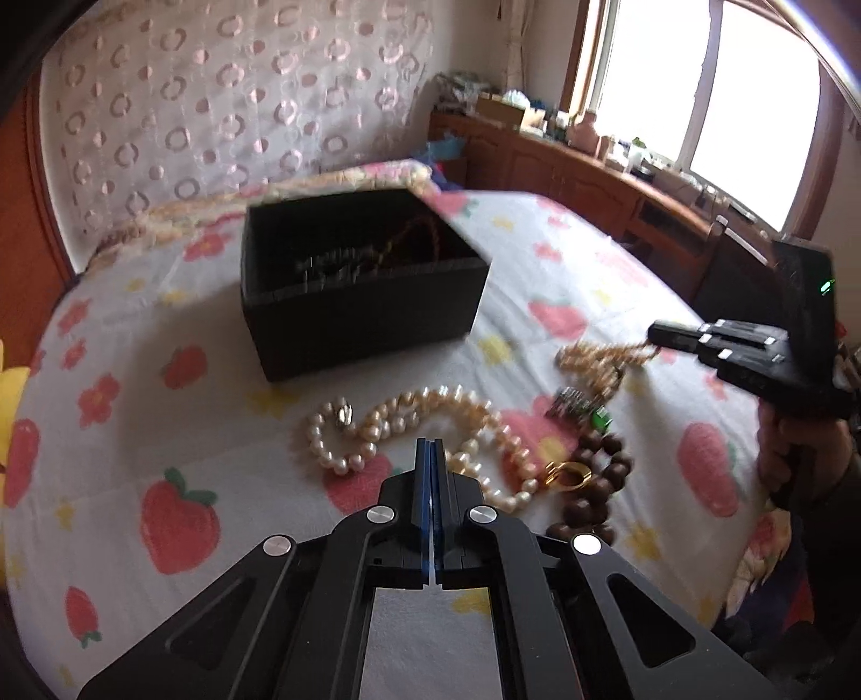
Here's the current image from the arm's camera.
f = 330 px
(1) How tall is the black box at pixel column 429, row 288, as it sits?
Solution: Approximately 5.7 cm
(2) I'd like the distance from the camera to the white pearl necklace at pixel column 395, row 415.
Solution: Approximately 16.2 cm
